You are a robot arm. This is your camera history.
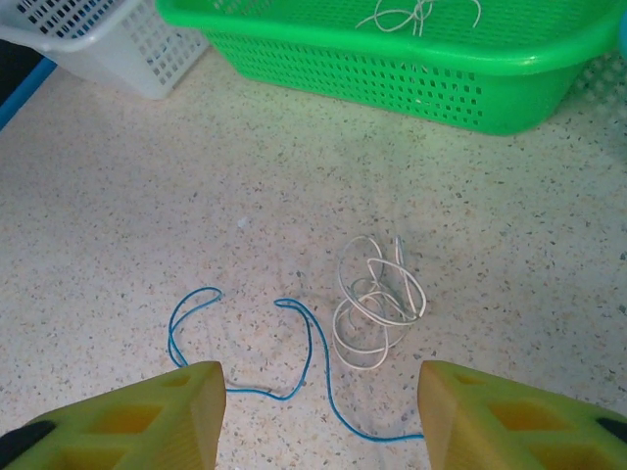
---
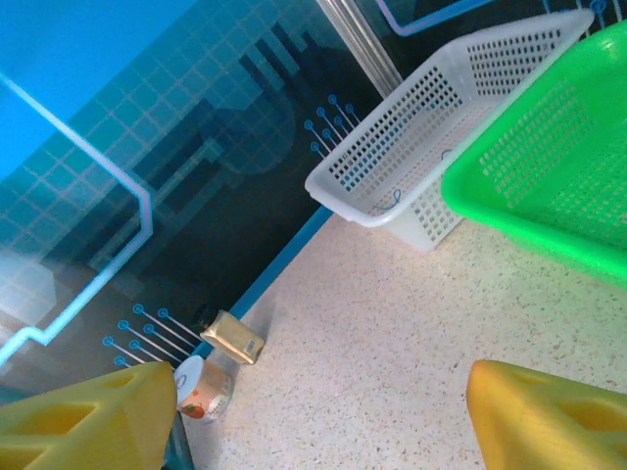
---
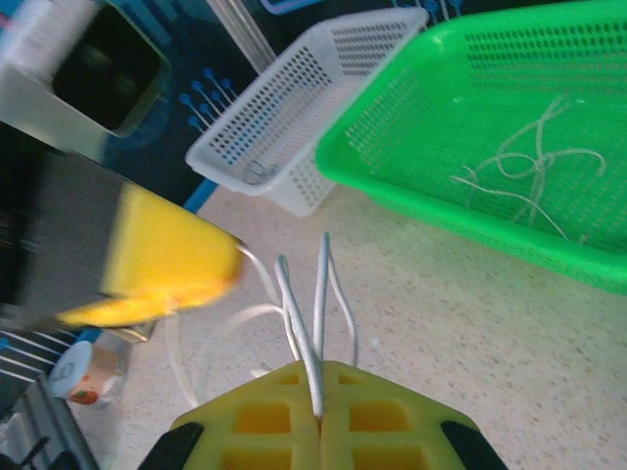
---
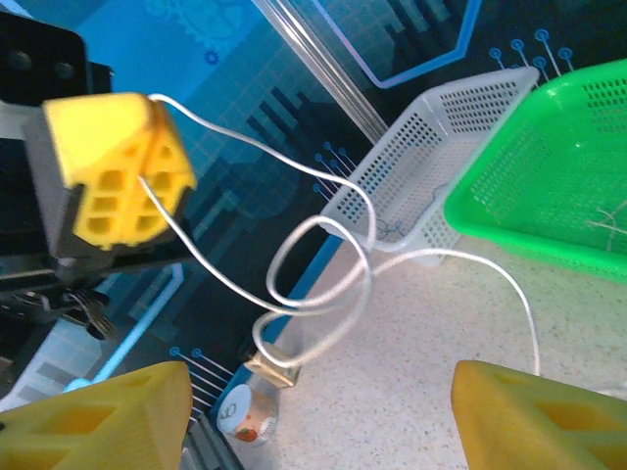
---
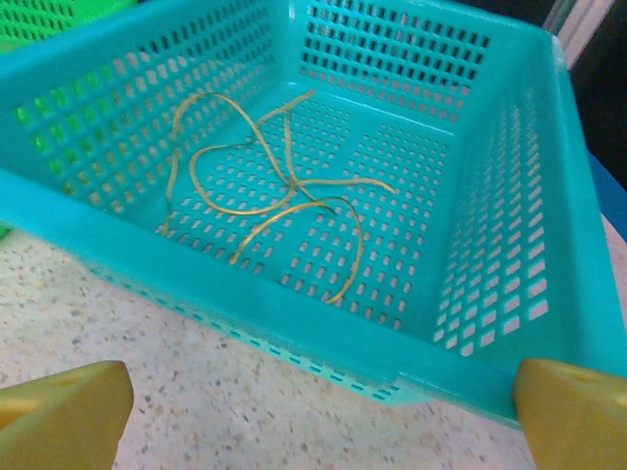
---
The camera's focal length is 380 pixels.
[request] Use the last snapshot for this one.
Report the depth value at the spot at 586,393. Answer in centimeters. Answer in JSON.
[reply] {"value_cm": 7.1}
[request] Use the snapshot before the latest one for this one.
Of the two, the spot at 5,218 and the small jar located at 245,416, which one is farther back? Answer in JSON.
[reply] {"value": "small jar located at 245,416"}
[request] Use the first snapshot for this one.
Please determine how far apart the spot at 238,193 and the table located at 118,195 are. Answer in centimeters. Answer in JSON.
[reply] {"value_cm": 13.9}
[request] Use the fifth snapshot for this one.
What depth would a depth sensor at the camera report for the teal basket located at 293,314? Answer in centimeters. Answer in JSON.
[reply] {"value_cm": 11.0}
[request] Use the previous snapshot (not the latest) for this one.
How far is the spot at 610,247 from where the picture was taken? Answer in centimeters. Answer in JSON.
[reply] {"value_cm": 40.0}
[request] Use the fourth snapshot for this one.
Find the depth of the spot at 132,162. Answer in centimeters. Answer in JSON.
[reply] {"value_cm": 13.8}
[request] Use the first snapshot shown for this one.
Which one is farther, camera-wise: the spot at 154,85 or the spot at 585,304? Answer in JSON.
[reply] {"value": "spot at 154,85"}
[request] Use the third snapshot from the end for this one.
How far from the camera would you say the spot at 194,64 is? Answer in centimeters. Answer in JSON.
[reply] {"value_cm": 73.3}
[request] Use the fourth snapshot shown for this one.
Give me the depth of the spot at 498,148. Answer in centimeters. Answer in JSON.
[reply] {"value_cm": 50.4}
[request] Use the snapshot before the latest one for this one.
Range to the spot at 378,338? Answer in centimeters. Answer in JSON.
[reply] {"value_cm": 55.9}
